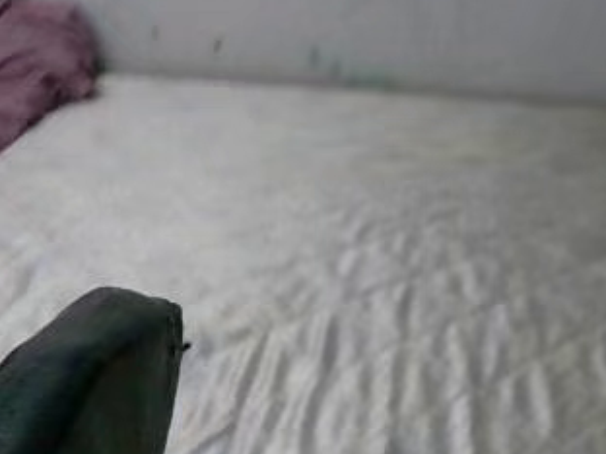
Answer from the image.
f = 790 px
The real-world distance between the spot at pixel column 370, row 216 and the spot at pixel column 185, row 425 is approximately 16.8 inches.
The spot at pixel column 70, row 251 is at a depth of 37.8 inches.
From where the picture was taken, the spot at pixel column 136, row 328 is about 3.4 inches away.
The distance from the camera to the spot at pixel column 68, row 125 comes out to 51.6 inches.
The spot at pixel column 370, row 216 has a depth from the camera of 40.4 inches.
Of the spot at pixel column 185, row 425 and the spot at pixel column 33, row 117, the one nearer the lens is the spot at pixel column 185, row 425.
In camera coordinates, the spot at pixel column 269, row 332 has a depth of 31.8 inches.
